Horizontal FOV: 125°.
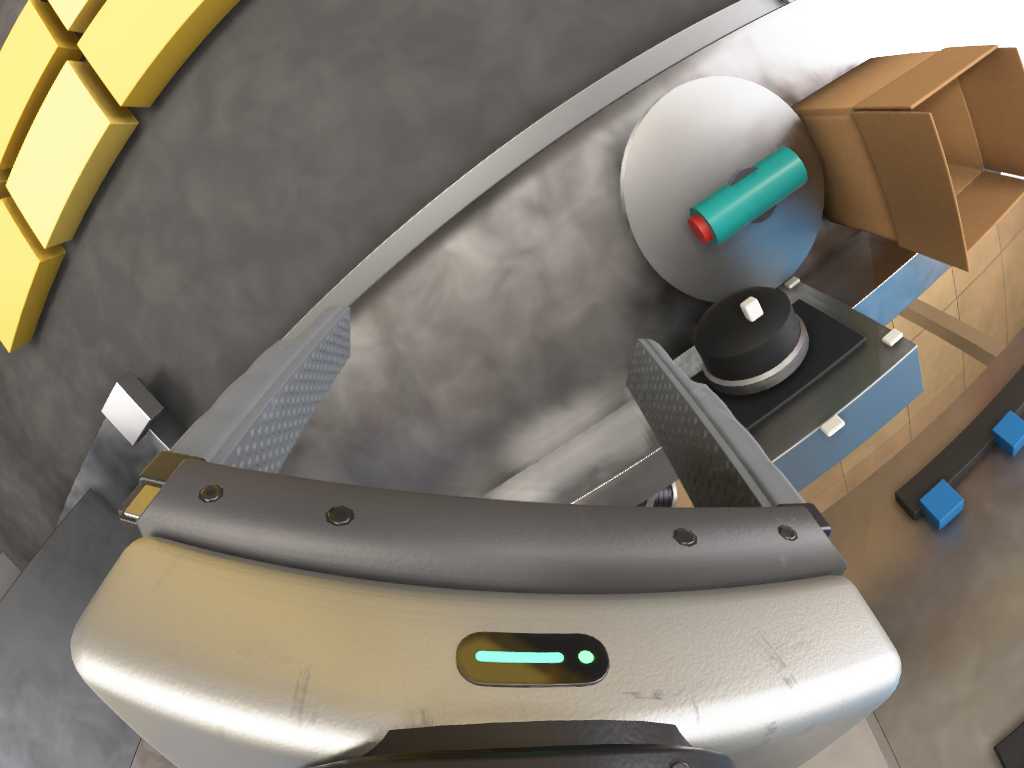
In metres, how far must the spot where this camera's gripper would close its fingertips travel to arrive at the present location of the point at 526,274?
0.26

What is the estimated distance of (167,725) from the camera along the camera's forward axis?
0.120 ft

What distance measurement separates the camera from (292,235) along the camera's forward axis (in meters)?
0.40

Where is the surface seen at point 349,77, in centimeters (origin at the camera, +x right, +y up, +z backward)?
(-14.6, 27.6, -34.1)

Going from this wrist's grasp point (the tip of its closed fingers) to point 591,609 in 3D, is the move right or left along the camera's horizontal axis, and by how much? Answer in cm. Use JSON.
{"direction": "right", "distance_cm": 1.9}

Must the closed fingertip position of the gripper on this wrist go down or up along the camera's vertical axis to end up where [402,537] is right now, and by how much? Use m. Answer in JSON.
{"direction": "down", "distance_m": 0.041}

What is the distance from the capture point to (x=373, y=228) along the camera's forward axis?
40.7cm

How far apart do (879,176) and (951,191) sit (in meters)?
0.08

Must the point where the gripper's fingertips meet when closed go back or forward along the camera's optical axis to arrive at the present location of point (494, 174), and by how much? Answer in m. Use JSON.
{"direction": "forward", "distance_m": 0.161}

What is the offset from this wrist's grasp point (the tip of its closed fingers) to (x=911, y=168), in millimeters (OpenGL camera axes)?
(319, 150, -34)

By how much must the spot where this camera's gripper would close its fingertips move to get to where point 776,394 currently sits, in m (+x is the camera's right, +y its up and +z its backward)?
(0.211, -0.025, -0.112)

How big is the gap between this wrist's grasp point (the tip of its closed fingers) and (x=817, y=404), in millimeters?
250

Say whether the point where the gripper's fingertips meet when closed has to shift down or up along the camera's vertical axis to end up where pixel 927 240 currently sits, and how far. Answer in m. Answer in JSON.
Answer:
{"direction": "up", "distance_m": 0.105}

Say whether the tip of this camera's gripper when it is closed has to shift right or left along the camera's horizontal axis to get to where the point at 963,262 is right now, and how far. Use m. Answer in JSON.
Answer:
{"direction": "right", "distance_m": 0.368}

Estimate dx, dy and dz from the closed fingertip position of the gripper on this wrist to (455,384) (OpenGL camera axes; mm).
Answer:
(-52, -18, -289)

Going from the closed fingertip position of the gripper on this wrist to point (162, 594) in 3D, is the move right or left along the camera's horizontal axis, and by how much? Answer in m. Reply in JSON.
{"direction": "left", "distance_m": 0.039}

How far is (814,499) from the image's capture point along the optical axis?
1847mm

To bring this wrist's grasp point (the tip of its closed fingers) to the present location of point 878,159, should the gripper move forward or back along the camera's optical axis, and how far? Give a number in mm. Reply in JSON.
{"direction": "forward", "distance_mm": 67}

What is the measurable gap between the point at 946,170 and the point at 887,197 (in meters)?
0.09

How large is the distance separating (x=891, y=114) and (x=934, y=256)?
0.428ft
